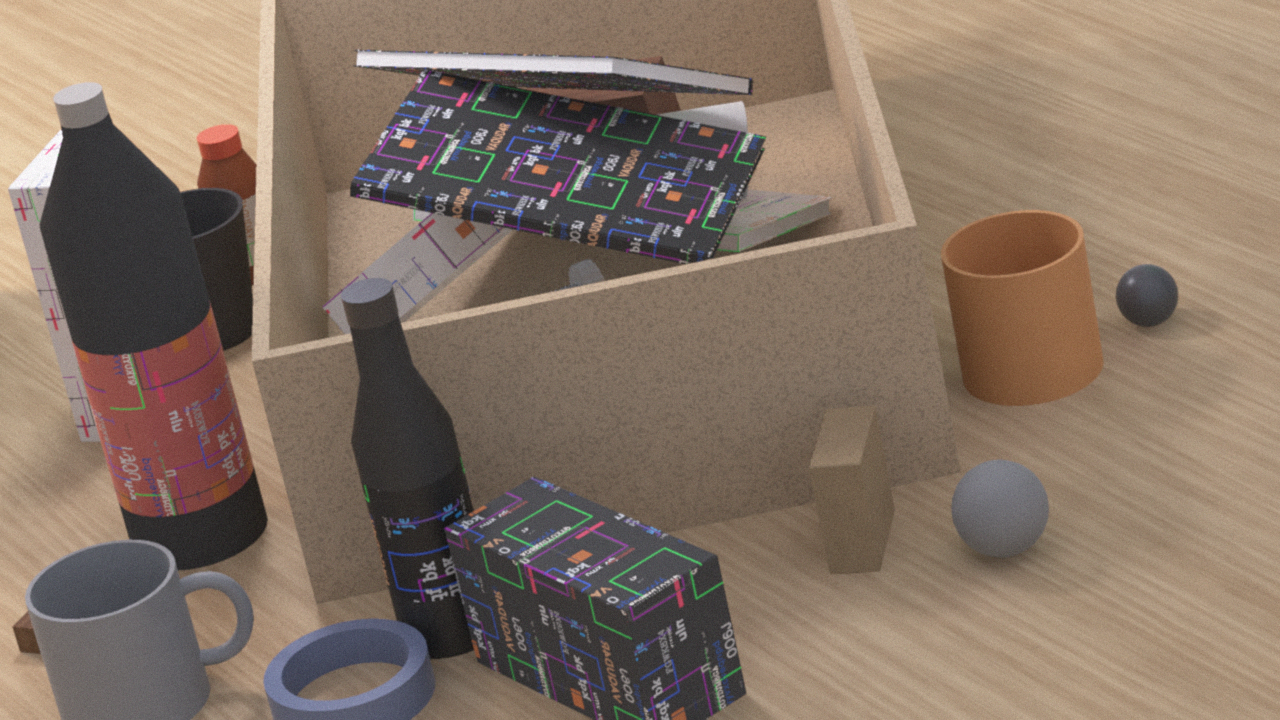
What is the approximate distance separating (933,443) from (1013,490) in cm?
12.6

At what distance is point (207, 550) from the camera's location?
258.6cm

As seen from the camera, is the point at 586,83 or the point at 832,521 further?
the point at 586,83

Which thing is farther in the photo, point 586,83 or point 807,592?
point 586,83

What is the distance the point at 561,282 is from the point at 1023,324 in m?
0.416

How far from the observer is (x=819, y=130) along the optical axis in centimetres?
297.9

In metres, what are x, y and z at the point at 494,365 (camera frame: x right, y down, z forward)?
(-0.086, 0.003, 2.457)

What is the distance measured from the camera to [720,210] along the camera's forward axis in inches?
103.55

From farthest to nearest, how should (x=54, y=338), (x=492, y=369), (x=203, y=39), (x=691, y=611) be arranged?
(x=203, y=39), (x=54, y=338), (x=492, y=369), (x=691, y=611)

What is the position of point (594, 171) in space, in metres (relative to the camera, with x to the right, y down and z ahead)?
(-0.029, -0.121, 2.659)

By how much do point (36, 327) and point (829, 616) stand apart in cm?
78.8

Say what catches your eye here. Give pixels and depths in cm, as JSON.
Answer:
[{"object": "book", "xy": [561, 168], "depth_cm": 265.9}, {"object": "bottle", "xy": [147, 341], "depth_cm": 251.7}]

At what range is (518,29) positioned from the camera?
2997 mm

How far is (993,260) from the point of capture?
2.617 meters

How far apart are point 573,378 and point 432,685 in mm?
205

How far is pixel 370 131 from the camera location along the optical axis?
9.925ft

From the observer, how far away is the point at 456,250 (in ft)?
8.905

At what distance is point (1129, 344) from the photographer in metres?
2.615
